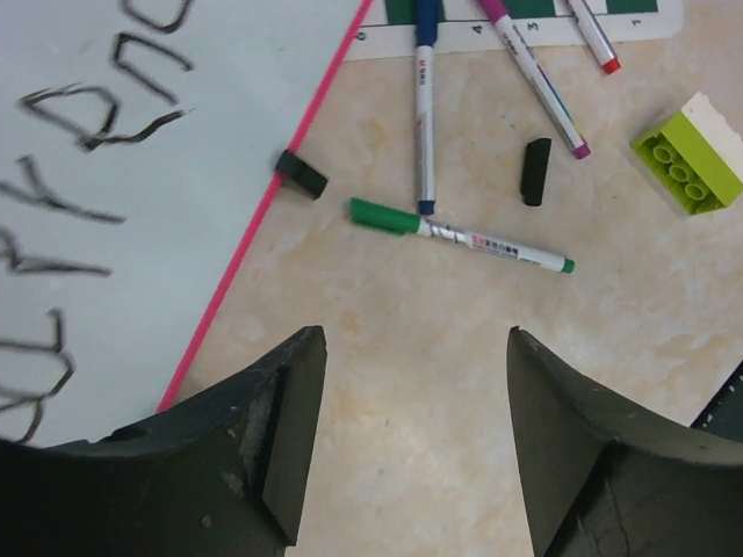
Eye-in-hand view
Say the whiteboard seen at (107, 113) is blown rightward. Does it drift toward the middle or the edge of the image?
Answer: The middle.
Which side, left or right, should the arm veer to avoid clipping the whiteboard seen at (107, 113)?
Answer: Right.
